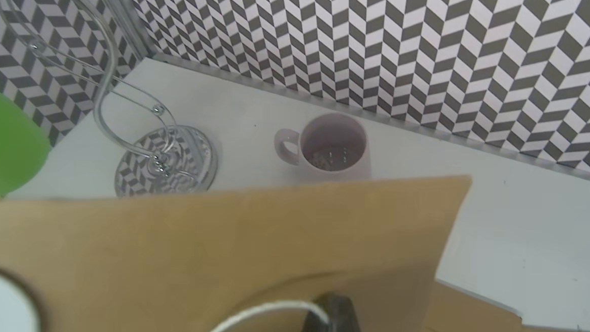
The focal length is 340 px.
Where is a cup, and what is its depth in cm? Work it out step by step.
Pixel: (332, 154)
Edge pixels: (275, 150), (367, 144)
Apparent size = sqrt((367 - 275)^2 + (150 - 144)^2) = 92 px
Real size: about 13.6 cm
Distance from the camera = focal length * real size / apparent size = 340 * 13.6 / 92 = 50.3 cm
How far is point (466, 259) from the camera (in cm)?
41.6
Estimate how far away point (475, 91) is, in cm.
45.4
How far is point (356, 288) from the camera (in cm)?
10.0
